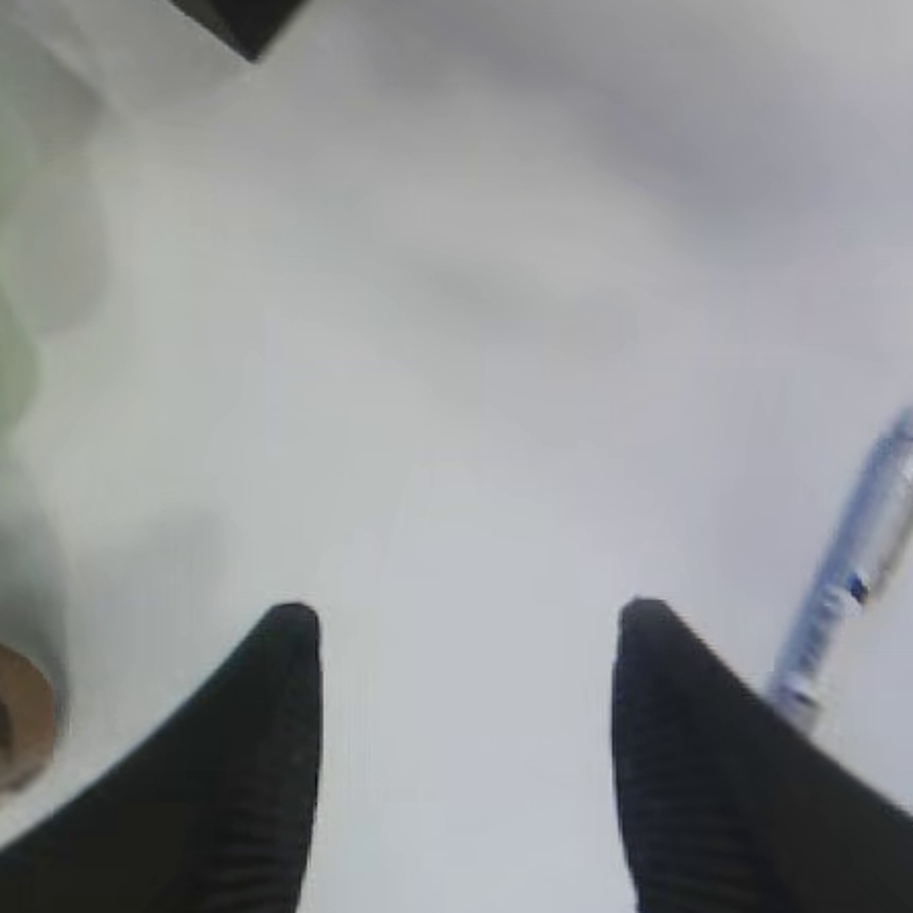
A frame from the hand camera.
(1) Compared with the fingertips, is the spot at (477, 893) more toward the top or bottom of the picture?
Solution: bottom
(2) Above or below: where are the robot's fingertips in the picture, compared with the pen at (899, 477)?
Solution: below
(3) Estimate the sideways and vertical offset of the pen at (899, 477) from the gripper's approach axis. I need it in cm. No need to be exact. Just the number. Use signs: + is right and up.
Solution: +13, -5
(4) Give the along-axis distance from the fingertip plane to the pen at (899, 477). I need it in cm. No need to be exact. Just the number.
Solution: 16
